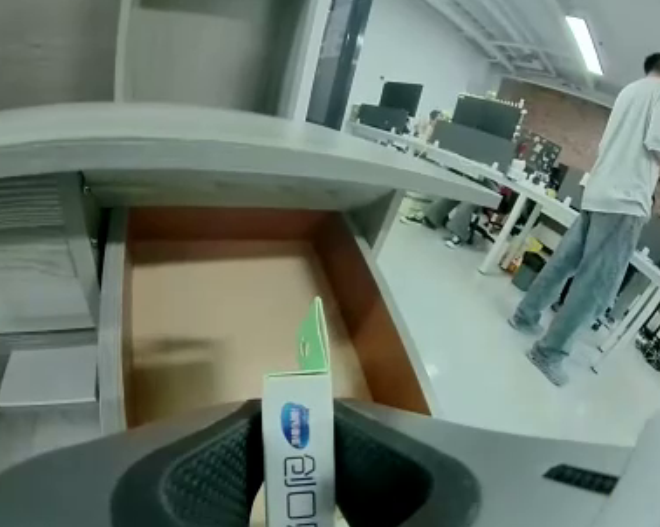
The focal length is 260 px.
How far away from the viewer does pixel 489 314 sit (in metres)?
1.587

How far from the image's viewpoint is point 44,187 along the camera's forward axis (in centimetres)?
7.9

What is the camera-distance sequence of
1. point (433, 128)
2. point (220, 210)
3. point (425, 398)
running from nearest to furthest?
point (425, 398)
point (220, 210)
point (433, 128)

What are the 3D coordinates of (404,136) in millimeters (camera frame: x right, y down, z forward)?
(773, -1269, 2549)

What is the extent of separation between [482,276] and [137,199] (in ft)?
7.721

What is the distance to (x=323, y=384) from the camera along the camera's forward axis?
90 millimetres

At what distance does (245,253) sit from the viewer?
0.230 meters

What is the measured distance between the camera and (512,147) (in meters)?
1.763

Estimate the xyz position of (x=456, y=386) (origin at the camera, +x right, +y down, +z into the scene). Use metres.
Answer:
(0.548, 0.509, 1.030)

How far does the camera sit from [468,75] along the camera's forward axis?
11.667ft

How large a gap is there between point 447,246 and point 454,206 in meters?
0.480

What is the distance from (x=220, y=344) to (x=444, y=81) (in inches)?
182.54

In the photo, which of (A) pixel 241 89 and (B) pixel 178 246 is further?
(A) pixel 241 89

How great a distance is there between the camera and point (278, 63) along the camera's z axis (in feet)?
1.307

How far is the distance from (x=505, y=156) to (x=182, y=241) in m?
2.327

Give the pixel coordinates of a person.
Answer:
[613, 208]

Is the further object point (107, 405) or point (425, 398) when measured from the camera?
point (425, 398)

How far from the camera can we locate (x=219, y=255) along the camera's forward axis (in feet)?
0.712
